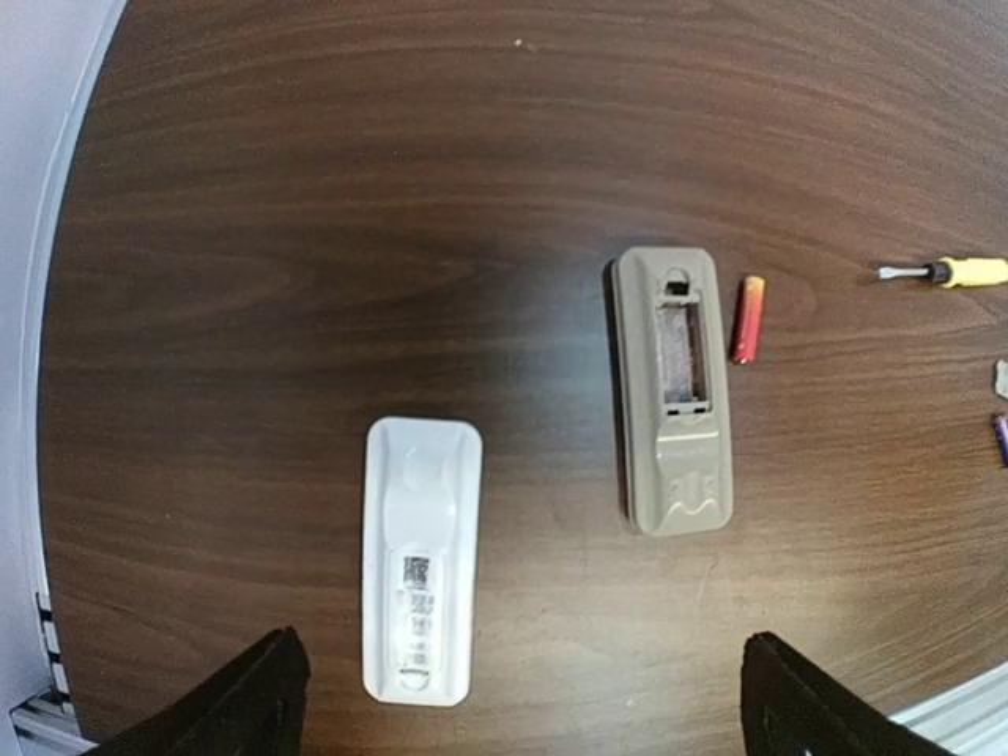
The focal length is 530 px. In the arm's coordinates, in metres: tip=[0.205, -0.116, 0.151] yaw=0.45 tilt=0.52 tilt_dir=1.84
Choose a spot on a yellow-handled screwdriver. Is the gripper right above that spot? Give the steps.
Yellow-handled screwdriver: at (974, 271)
Going straight down, the gripper lands at: (491, 538)
Gap right in the picture ≈ 0.315 m
Gap up in the picture ≈ 0.150 m
Picture right, in the arm's axes = (cos(yaw), sin(yaw)) = (cos(0.45), sin(0.45)) = (0.900, 0.435)
Picture up, in the arm's axes = (-sin(yaw), cos(yaw)) = (-0.435, 0.900)
Move = gap right · picture right + gap up · picture up = 0.315 · (0.900, 0.435) + 0.150 · (-0.435, 0.900) = (0.218, 0.272) m
Target = tip + move = (0.205, -0.116) + (0.218, 0.272) = (0.423, 0.156) m
Distance to move = √(0.218² + 0.272²) = 0.349 m
Lined up (within 0.02 m)? 0.349 ≥ 0.02, so no
